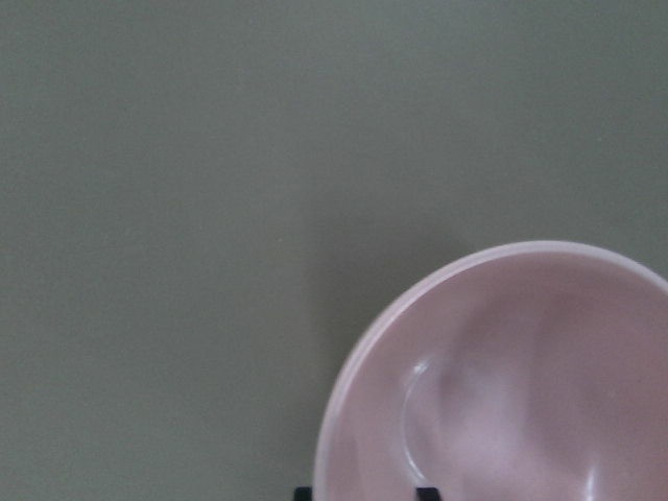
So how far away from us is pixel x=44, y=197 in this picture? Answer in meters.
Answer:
0.173
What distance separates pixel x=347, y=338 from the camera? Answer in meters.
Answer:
0.187
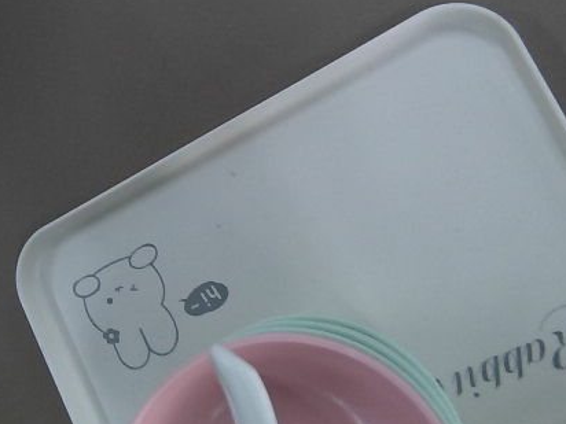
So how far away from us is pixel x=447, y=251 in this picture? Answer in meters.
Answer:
0.320
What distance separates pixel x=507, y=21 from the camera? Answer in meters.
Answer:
0.318
